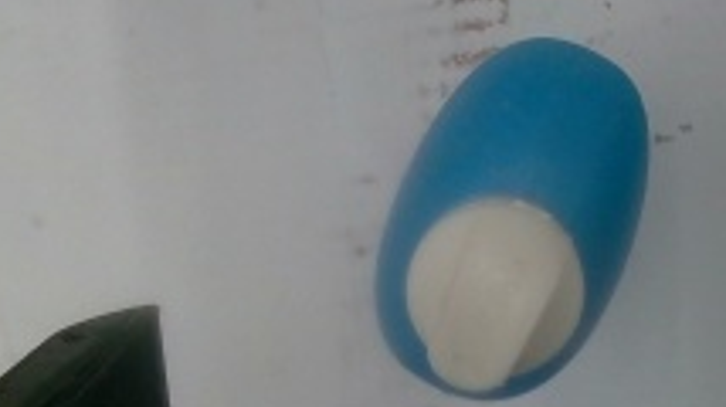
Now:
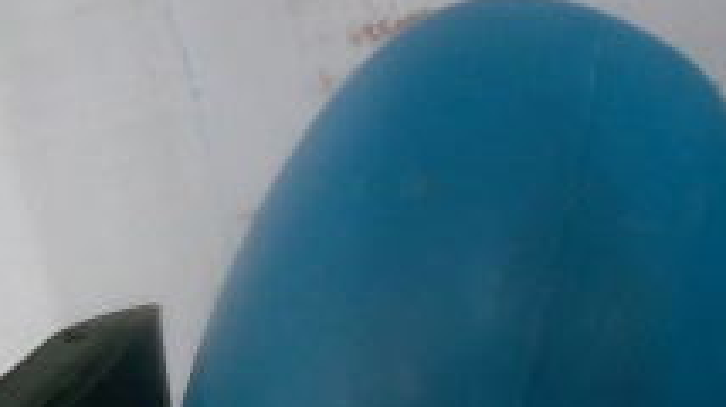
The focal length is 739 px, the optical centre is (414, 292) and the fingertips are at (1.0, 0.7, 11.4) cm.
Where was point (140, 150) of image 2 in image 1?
[293, 131]
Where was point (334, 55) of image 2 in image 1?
[430, 74]
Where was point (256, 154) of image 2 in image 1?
[370, 138]
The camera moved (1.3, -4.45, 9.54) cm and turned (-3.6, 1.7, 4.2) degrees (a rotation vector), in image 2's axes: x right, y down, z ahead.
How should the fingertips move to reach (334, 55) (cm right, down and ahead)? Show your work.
Match in image 1: (430, 74)
Lens distortion: small
With the camera's turn undone = (430, 74) rotated by (3.6, -1.7, -4.2) degrees = (390, 23)
Shift in x = 390 - 334 = 56 px
Pixels from centre = 390 - 414 = -24 px
Depth = (focal length × move right - pixels from centre × move ahead) / shift = (739 × 1.3 - (-24) × 9.54) / 56 = (960.7 - (-228.96)) / 56 = 1189.66 / 56 = 21.2 cm
Right of the camera = (x - centre x) × depth / focal length = (334 - 414) × 21.2 / 739 = -2.3 cm
Down from the camera = (y - centre y) × depth / focal length = (55 - 292) × 21.2 / 739 = -6.8 cm
From the fingertips = (right, down, depth) - fingertips = (-2.3, -6.8, 21.2) - (1.0, 0.7, 11.4) = (-3.3, -7.5, 9.8) cm
Would closing now pinch that exact spot? no
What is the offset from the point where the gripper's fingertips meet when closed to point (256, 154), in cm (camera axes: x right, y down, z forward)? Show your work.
Match in image 1: (370, 138)
Lens distortion: small
With the camera's turn undone = (370, 138) rotated by (3.6, -1.7, -4.2) degrees = (334, 93)
Shift in x = 334 - 256 = 78 px
Pixels from centre = 334 - 414 = -80 px
Depth = (focal length × move right - pixels from centre × move ahead) / shift = (739 × 1.3 - (-80) × 9.54) / 78 = (960.7 - (-763.2)) / 78 = 1723.9 / 78 = 22.1 cm
Right of the camera = (x - centre x) × depth / focal length = (256 - 414) × 22.1 / 739 = -4.7 cm
Down from the camera = (y - centre y) × depth / focal length = (154 - 292) × 22.1 / 739 = -4.1 cm
From the fingertips = (right, down, depth) - fingertips = (-4.7, -4.1, 22.1) - (1.0, 0.7, 11.4) = (-5.7, -4.8, 10.7) cm
Would closing now pinch that exact spot? no
